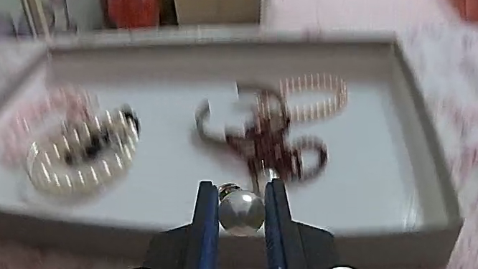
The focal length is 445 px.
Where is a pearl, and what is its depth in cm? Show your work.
Position in the image: (240, 212)
Edge pixels: (238, 233), (245, 189)
Size in the image = √((245 - 238)² + (233 - 189)²) = 45 px
True size ≈ 1.3 cm
Distance from the camera = focal length × true size / size in the image = 445 × 1.3 / 45 = 12.9 cm
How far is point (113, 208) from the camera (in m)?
0.264
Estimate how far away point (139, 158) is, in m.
0.304
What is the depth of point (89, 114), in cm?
33.8
